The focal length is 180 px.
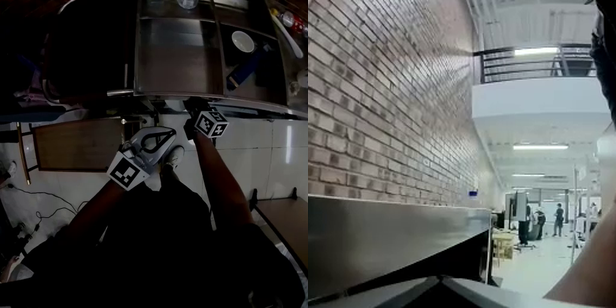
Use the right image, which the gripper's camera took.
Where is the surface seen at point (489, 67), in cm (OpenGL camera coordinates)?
(51.4, 160.0, -327.5)

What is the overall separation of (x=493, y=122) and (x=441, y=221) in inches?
111.42

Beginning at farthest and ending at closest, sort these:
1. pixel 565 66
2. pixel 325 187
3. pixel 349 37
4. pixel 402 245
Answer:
pixel 565 66 > pixel 349 37 > pixel 325 187 > pixel 402 245

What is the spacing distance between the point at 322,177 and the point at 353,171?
148mm

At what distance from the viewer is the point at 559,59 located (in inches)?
118.46

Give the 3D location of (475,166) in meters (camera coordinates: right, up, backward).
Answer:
(0.221, -0.194, -3.011)

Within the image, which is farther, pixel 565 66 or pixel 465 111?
pixel 565 66

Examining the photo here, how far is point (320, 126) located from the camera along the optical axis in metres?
0.526

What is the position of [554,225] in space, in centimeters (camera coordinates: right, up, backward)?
(269.4, -191.2, -460.0)

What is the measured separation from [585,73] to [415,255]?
3.732 meters

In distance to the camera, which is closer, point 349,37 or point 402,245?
point 402,245

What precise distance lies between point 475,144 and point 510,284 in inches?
90.74

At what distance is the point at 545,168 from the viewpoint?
4584mm

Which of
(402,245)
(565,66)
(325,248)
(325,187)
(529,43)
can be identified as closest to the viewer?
(325,248)

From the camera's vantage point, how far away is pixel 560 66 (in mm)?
2996

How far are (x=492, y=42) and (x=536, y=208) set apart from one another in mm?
4517

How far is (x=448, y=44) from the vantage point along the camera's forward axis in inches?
79.43

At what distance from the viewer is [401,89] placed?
105.0cm

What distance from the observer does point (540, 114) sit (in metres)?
2.656

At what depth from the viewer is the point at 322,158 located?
1.718 ft

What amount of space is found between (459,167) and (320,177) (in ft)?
5.584

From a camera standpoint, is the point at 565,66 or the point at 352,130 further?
the point at 565,66

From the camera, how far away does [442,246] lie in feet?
0.889
